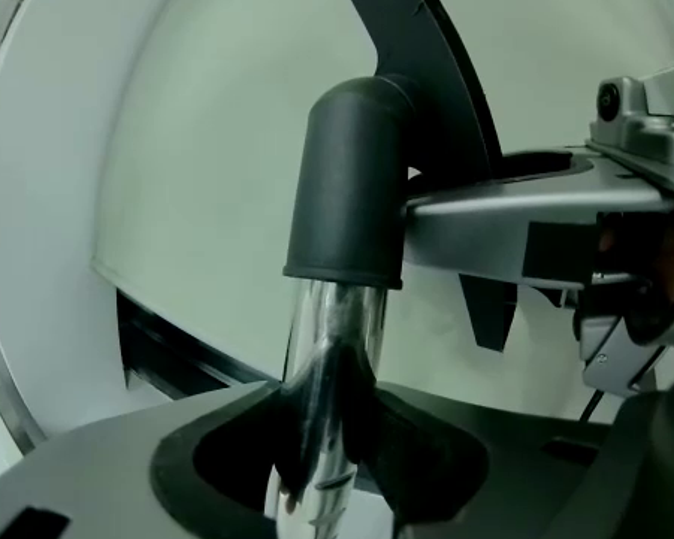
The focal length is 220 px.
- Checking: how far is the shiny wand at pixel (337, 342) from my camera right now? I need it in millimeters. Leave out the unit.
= 74
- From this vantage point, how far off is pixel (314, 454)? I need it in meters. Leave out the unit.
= 0.07
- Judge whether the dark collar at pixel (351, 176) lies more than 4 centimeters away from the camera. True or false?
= true
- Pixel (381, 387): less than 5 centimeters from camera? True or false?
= false
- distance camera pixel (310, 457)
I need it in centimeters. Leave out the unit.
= 7
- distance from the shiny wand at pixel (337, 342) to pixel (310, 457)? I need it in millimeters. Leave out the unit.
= 50
